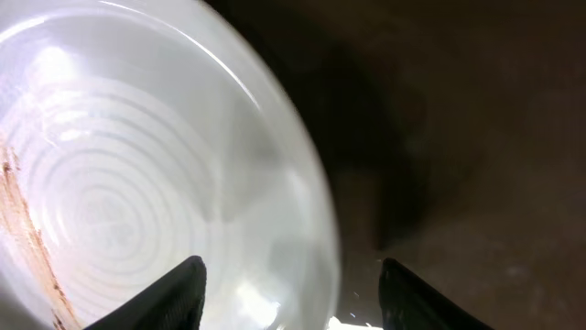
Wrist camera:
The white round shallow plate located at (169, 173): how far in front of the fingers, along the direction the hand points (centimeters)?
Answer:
About 2.7 centimeters.
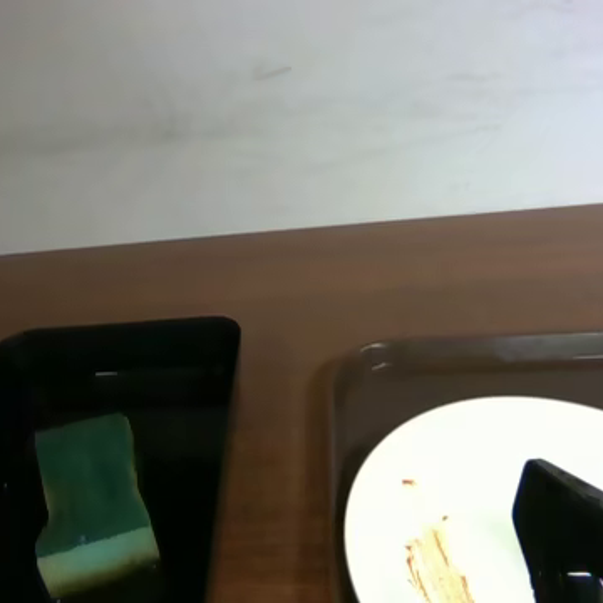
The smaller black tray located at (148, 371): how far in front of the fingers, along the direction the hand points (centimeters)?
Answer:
About 27.6 centimeters.
